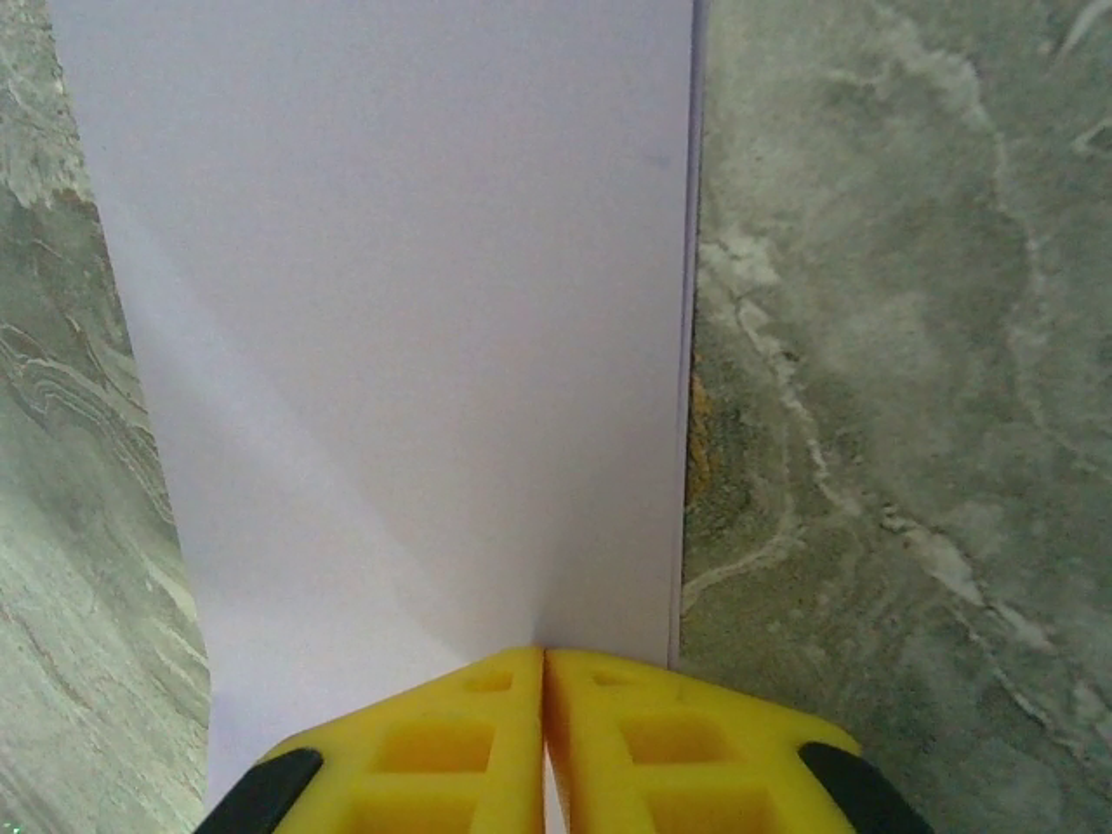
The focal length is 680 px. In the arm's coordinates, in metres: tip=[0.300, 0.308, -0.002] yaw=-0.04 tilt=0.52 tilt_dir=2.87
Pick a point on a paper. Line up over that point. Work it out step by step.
Paper: at (400, 221)
Spot straight below the gripper: (565, 674)
Gap right in the image: about -0.018 m
Gap up in the image: about 0.060 m
Image right, in the arm's axes = (cos(yaw), sin(yaw)) = (cos(-0.04), sin(-0.04)) = (0.999, -0.040)
Image up, in the arm's axes = (-sin(yaw), cos(yaw)) = (0.040, 0.999)
Move = gap right * image right + gap up * image up = -0.018 * (0.999, -0.040) + 0.060 * (0.040, 0.999) = (-0.016, 0.061) m
Target = tip + move = (0.300, 0.308) + (-0.016, 0.061) = (0.284, 0.369) m
Length of the move = sqrt((-0.016)^2 + 0.061^2) = 0.063 m
Lined up before the move (within 0.02 m)? 0.063 >= 0.02, so no
